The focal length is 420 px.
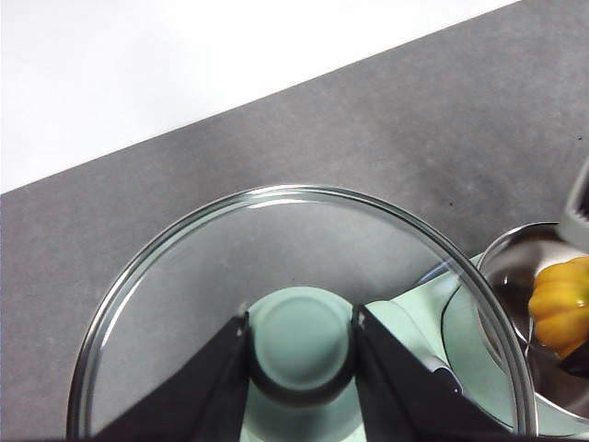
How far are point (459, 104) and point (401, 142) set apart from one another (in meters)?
0.116

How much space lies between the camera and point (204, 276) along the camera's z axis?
0.456 metres

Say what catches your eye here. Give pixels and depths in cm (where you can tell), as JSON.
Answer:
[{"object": "glass lid", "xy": [277, 250]}, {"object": "pumpkin", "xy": [563, 308], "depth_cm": 31.0}]

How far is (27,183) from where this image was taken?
0.566 m

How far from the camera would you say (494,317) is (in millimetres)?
163

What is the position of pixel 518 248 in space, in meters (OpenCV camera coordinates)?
(0.183, 0.023, 0.355)

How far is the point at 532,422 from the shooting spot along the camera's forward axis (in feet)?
0.477

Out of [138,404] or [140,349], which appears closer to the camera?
[138,404]

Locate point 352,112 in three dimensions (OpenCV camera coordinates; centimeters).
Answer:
(7.4, -16.0, 61.5)

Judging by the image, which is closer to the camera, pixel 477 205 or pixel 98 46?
pixel 98 46

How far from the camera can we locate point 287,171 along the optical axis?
0.566 metres

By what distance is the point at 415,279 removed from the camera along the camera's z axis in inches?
18.32

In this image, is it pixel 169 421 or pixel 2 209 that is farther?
pixel 2 209

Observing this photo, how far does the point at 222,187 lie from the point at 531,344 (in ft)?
1.283

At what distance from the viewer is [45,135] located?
52.4 cm

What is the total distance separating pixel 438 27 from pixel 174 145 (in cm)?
48.0

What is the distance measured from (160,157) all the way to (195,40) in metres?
0.164

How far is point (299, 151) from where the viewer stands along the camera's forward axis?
583 millimetres
